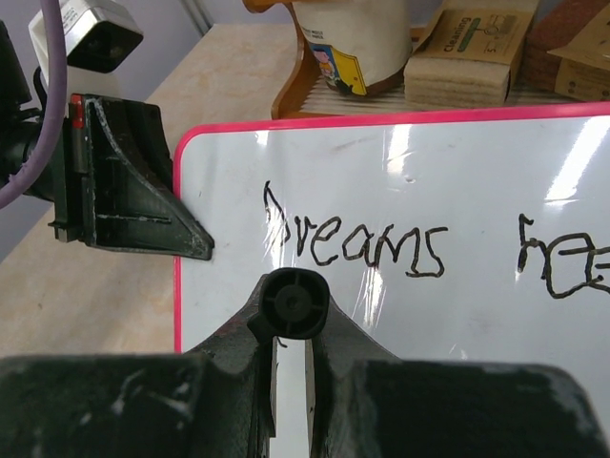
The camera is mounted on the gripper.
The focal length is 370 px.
Range to the point at x=523, y=20?
a. 114 mm
b. 168 mm
c. 248 mm
d. 366 mm
d
Range to the point at x=242, y=90?
a. 591 mm
b. 857 mm
a
Range to the point at x=596, y=39?
a. 1247 mm
b. 635 mm
c. 2450 mm
d. 323 mm
d
Range to the point at x=190, y=147?
a. 256 mm
b. 1677 mm
c. 896 mm
d. 479 mm
a
Range to the point at x=175, y=79?
a. 312 mm
b. 680 mm
b
Range to the point at x=277, y=155?
a. 228 mm
b. 487 mm
c. 333 mm
a
What's the camera depth reading for the point at x=33, y=245?
a. 2414 mm
b. 1473 mm
c. 548 mm
d. 898 mm
c
